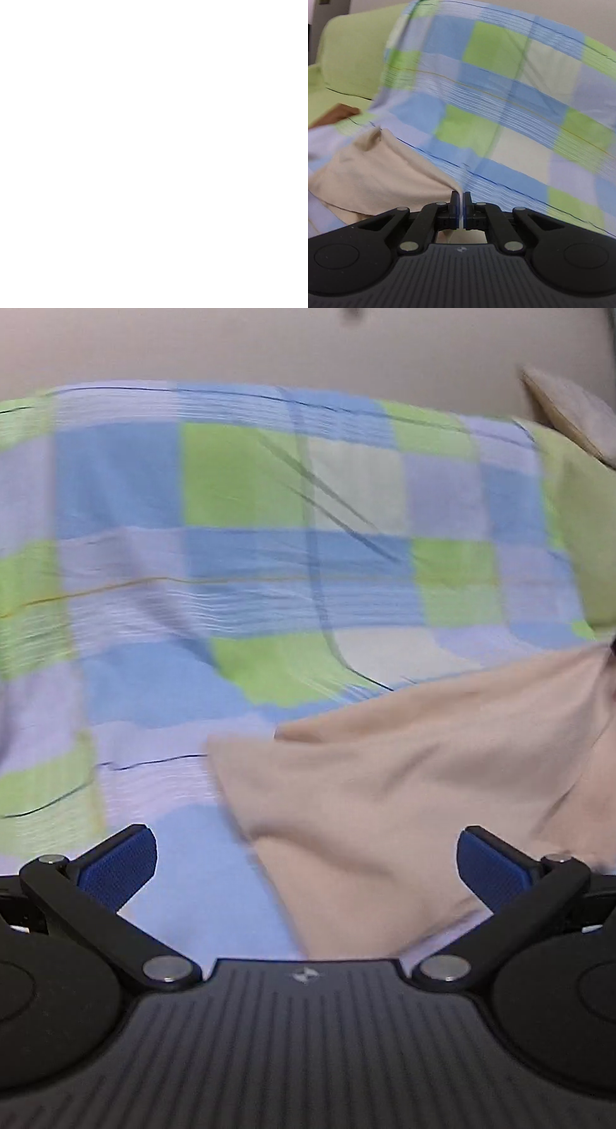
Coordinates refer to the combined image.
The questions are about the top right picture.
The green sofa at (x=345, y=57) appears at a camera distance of 27.3 in.
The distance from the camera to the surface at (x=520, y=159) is 17.5 in.
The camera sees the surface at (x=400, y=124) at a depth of 18.8 in.
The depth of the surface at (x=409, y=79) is 21.9 in.
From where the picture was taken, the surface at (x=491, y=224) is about 2.9 in away.
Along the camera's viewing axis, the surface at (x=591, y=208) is 12.9 in out.
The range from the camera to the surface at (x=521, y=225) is 2.9 in.
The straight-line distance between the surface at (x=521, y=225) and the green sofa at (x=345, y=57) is 41.0 in.
